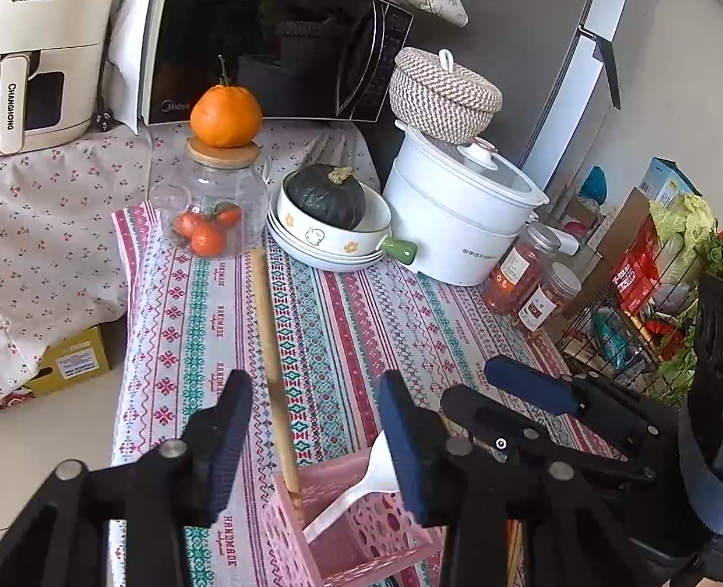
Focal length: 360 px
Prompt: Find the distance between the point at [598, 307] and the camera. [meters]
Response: I'd estimate 0.608 m.

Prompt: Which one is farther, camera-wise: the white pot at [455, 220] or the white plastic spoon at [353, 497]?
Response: I think the white pot.

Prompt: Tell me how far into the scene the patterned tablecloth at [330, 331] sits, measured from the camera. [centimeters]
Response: Depth: 38.4 cm.

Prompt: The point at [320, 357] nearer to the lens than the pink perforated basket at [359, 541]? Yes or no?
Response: no

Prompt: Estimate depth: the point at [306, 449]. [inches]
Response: I'd estimate 11.1 in.

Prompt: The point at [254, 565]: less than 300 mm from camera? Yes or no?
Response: yes

